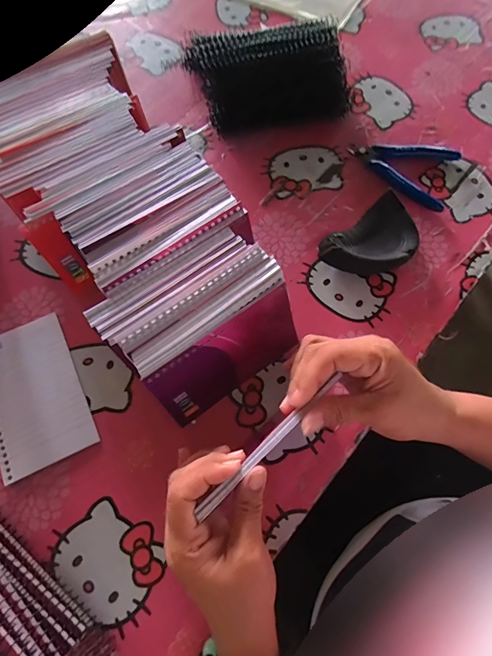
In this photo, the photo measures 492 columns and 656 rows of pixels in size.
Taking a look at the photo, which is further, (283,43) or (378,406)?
(283,43)

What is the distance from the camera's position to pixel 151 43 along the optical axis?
18.79 inches

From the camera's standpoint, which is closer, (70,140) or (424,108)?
(70,140)

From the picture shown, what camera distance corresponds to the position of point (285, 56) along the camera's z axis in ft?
1.309

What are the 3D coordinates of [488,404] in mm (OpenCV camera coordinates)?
(177, 56, 264)

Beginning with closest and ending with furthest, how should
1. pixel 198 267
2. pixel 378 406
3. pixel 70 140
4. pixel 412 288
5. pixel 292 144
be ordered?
pixel 378 406, pixel 198 267, pixel 70 140, pixel 412 288, pixel 292 144

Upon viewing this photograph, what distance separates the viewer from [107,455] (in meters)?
0.304

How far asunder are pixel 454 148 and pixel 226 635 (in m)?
0.517

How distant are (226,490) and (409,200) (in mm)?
349

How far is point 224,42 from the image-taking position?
0.393 m

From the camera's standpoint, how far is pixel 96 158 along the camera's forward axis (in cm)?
32.0

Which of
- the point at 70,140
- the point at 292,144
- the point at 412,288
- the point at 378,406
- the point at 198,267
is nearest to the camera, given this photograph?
the point at 378,406

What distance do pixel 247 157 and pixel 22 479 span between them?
38.9cm

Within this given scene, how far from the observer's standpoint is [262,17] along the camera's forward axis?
49.5 centimetres

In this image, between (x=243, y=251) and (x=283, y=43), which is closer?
(x=243, y=251)

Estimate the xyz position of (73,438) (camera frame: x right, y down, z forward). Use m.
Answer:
(-0.146, 0.093, 0.304)

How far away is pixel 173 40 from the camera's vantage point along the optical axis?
0.482m

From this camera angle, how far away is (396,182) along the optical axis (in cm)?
39.3

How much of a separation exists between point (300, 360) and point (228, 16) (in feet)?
1.709

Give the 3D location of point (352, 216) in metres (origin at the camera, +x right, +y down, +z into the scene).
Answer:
(0.114, -0.119, 0.384)

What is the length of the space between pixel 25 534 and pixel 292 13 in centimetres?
66.7

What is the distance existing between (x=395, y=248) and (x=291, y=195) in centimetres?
12.6

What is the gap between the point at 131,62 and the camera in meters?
0.464
